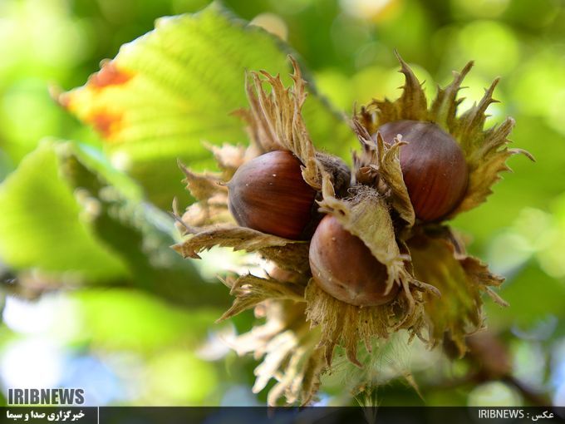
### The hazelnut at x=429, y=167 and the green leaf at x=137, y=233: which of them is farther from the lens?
The green leaf

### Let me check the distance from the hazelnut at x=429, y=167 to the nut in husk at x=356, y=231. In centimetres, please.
2 cm

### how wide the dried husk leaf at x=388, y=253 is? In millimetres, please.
21 mm

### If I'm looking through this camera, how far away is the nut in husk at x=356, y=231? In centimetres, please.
16 cm

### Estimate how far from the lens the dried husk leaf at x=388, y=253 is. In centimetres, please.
16 cm

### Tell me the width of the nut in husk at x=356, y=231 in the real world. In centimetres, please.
6 cm

